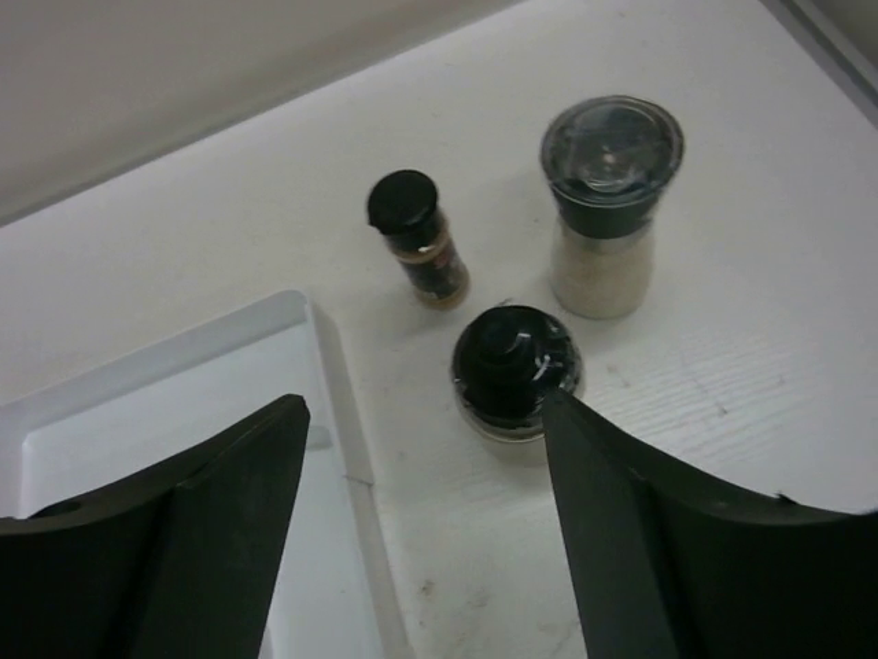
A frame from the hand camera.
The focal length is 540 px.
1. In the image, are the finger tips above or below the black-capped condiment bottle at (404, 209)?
below
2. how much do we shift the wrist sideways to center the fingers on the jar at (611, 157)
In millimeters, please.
right by 82mm
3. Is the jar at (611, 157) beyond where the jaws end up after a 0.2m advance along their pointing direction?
no
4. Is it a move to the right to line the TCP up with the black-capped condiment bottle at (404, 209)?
no
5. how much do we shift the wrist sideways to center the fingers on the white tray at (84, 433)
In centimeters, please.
left by 26cm
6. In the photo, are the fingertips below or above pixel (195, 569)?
above
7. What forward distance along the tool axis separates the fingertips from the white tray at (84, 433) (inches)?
about 5in
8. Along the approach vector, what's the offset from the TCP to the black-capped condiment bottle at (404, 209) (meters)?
about 0.16m
